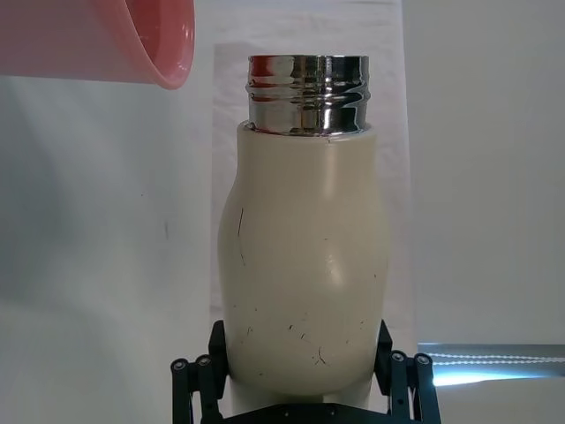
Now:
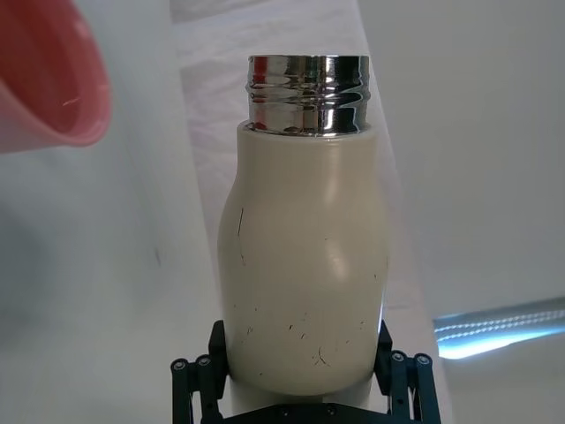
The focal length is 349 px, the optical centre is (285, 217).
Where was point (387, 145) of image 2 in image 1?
[412, 161]
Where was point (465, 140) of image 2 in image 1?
[485, 170]
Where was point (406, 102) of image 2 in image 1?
[433, 122]
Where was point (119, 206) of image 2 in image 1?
[143, 175]
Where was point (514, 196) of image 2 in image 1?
[522, 234]
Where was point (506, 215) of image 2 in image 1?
[511, 252]
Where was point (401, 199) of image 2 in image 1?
[417, 218]
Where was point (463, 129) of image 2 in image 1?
[485, 159]
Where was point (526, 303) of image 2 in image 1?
[516, 342]
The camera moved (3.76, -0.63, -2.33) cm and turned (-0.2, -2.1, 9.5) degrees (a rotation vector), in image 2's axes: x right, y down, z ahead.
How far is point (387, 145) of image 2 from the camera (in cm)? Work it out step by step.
Same point in image 1: (412, 161)
Lens distortion: small
Without the rotation = (412, 161) rotated by (0.2, 2.1, -9.5) degrees = (415, 137)
Shift in x = 415 - 387 = 28 px
Pixels from centre = 415 - 285 = 130 px
Depth = (focal length × move right - pixels from centre × move ahead) / shift = (349 × 3.76 - 130 × (-2.33)) / 28 = (1312.24 - (-302.9)) / 28 = 1615.14 / 28 = 57.7 cm
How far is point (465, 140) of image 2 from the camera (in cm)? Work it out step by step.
Same point in image 1: (485, 170)
Lens distortion: small
Without the rotation = (485, 170) rotated by (0.2, 2.1, -9.5) degrees = (491, 134)
Shift in x = 491 - 465 = 26 px
Pixels from centre = 491 - 285 = 206 px
Depth = (focal length × move right - pixels from centre × move ahead) / shift = (349 × 3.76 - 206 × (-2.33)) / 26 = (1312.24 - (-479.98)) / 26 = 1792.22 / 26 = 68.9 cm
